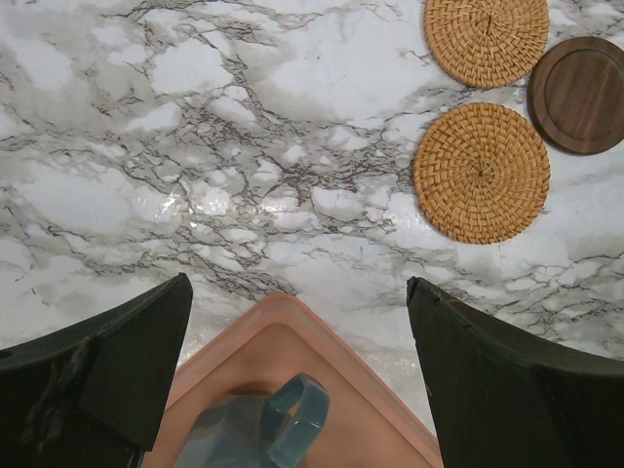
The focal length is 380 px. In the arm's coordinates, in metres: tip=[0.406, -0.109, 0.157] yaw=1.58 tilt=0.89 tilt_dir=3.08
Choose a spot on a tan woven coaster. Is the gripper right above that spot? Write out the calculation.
Tan woven coaster: at (482, 168)
Going straight down, the gripper lands at: (291, 266)
Gap right in the picture ~ 0.145 m
Gap up in the picture ~ 0.073 m
Picture right, in the arm's axes = (cos(yaw), sin(yaw)) = (cos(1.58), sin(1.58)) = (-0.009, 1.000)
Picture up, in the arm's axes = (-sin(yaw), cos(yaw)) = (-1.000, -0.009)
Move = gap right * picture right + gap up * picture up = 0.145 * (-0.009, 1.000) + 0.073 * (-1.000, -0.009) = (-0.074, 0.144) m
Goal = tip + move = (0.406, -0.109) + (-0.074, 0.144) = (0.332, 0.035) m
Length of the move = sqrt((-0.074)**2 + 0.144**2) = 0.162 m
Lined up (within 0.02 m)? 0.162 >= 0.02, so no
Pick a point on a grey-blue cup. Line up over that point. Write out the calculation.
Grey-blue cup: at (248, 431)
Going straight down, the gripper lands at: (291, 266)
Gap right in the picture ~ -0.025 m
Gap up in the picture ~ -0.082 m
Picture right, in the arm's axes = (cos(yaw), sin(yaw)) = (cos(1.58), sin(1.58)) = (-0.009, 1.000)
Picture up, in the arm's axes = (-sin(yaw), cos(yaw)) = (-1.000, -0.009)
Move = gap right * picture right + gap up * picture up = -0.025 * (-0.009, 1.000) + (-0.082) * (-1.000, -0.009) = (0.082, -0.024) m
Goal = tip + move = (0.406, -0.109) + (0.082, -0.024) = (0.488, -0.133) m
Length of the move = sqrt(0.082**2 + (-0.024)**2) = 0.085 m
Lined up to begin with (within 0.02 m)? 0.085 >= 0.02, so no
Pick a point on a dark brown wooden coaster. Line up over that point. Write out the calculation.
Dark brown wooden coaster: at (577, 80)
Going straight down, the gripper lands at: (291, 266)
Gap right in the picture ~ 0.220 m
Gap up in the picture ~ 0.141 m
Picture right, in the arm's axes = (cos(yaw), sin(yaw)) = (cos(1.58), sin(1.58)) = (-0.009, 1.000)
Picture up, in the arm's axes = (-sin(yaw), cos(yaw)) = (-1.000, -0.009)
Move = gap right * picture right + gap up * picture up = 0.220 * (-0.009, 1.000) + 0.141 * (-1.000, -0.009) = (-0.143, 0.219) m
Goal = tip + move = (0.406, -0.109) + (-0.143, 0.219) = (0.263, 0.110) m
Length of the move = sqrt((-0.143)**2 + 0.219**2) = 0.262 m
Lined up to begin with (within 0.02 m)? 0.262 >= 0.02, so no
